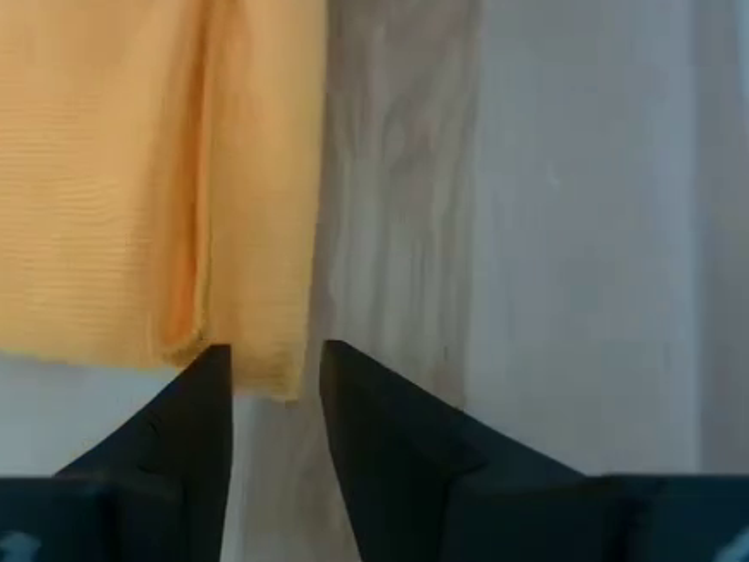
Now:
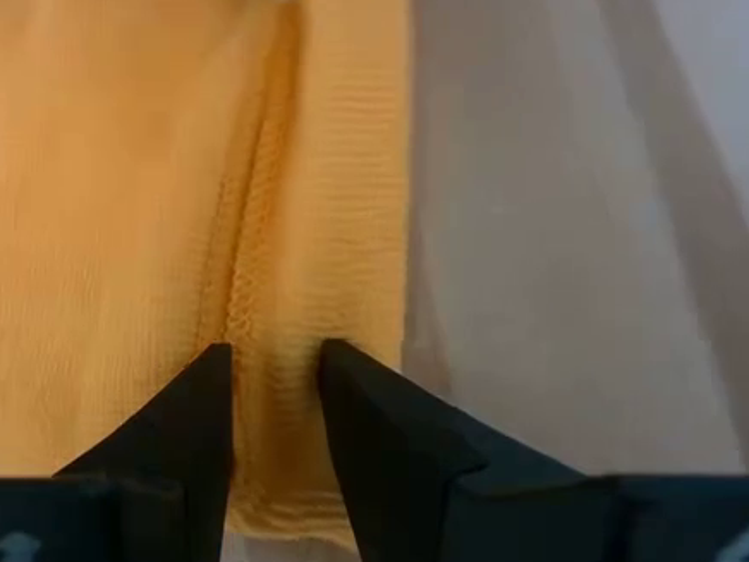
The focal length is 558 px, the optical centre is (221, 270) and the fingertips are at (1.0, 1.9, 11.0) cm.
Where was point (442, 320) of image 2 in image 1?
[473, 275]
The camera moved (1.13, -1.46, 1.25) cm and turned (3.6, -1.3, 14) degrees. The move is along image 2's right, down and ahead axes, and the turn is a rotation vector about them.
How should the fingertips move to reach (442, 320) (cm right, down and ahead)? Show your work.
Match in image 1: (473, 275)
Lens distortion: small
Corrected for the turn = (473, 275) rotated by (-3.6, 1.3, -14) degrees = (486, 247)
Parallax in y = 247 − 320 = -73 px
Pixels from centre = 247 − 270 = -23 px
Depth = (focal length × move down − pixels from centre × move ahead) / parallax = (558 × (-1.46) − (-23) × 1.25) / (-73) = (-814.68 − (-28.75)) / (-73) = -785.93 / (-73) = 10.8 cm
Right of the camera = (x − centre x) × depth / focal length = (442 − 221) × 10.8 / 558 = 4.3 cm
Down from the camera = (y − centre y) × depth / focal length = (320 − 270) × 10.8 / 558 = 1.0 cm
Offset = (right, down, depth) − fingertips = (4.3, 1.0, 10.8) − (1.0, 1.9, 11.0) = (3.3, -0.9, -0.2) cm
Would the fingertips close on that exact spot? maybe
